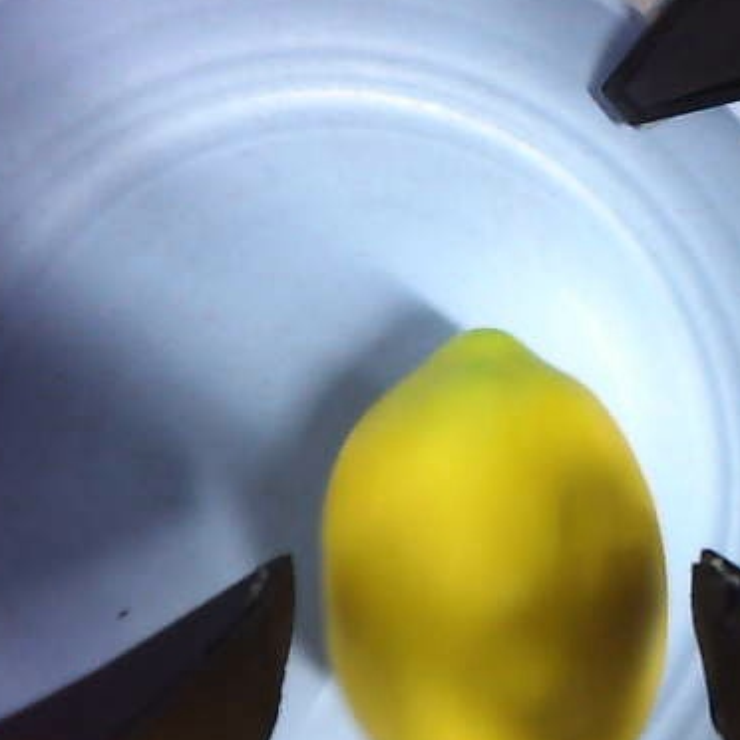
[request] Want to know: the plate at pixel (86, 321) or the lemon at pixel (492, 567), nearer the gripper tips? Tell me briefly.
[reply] Closer one's the lemon.
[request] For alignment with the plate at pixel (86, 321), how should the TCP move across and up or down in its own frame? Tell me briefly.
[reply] It's 0.085 m left and 0.021 m up.
